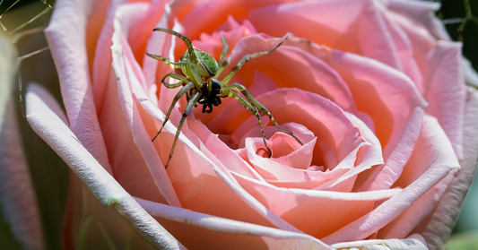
Which is the closer of the two, the surface at [428, 36] or the surface at [45, 54]? Answer in a sentence.
The nearer to the camera, of the surface at [428, 36] and the surface at [45, 54], is the surface at [45, 54].
What's the depth of the spider at [209, 83] in this frame? [mm] Answer in a sentence.
The distance between the lens and the spider at [209, 83] is 85 mm.
How far into the scene is the surface at [339, 185], counting from the camera? [mm] Answer in a sentence.
From where the picture was taken, the surface at [339, 185] is about 71 mm away.
Determine the distance from the spider at [209, 83] to the surface at [45, 54]. [mm] Answer in a sentence.
Measured in 3D, the distance from the spider at [209, 83] to the surface at [45, 54] is 25 mm.
Is the surface at [273, 97] more distant from the camera than 54 mm?
Yes.
how far is the surface at [273, 97] from the surface at [428, 36] in real life
[mm] Answer in a sentence.
Measured point to point, the surface at [428, 36] and the surface at [273, 97] are 36 mm apart.
